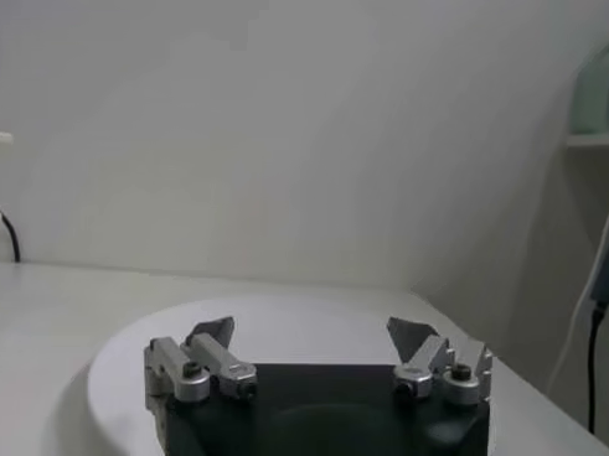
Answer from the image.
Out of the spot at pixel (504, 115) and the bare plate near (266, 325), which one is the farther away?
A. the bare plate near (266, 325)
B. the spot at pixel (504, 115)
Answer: B.
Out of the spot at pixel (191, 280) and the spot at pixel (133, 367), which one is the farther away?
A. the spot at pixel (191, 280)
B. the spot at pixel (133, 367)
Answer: A.
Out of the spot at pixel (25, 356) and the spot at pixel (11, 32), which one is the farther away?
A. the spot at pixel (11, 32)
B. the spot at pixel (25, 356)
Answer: A.
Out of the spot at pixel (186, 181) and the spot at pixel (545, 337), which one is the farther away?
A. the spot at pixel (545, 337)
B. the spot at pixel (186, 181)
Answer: A.
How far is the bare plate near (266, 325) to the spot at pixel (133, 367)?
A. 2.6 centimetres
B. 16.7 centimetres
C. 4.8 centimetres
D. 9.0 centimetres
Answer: B.
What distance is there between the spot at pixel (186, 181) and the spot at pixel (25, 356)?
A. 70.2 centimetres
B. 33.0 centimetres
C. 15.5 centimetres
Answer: B.
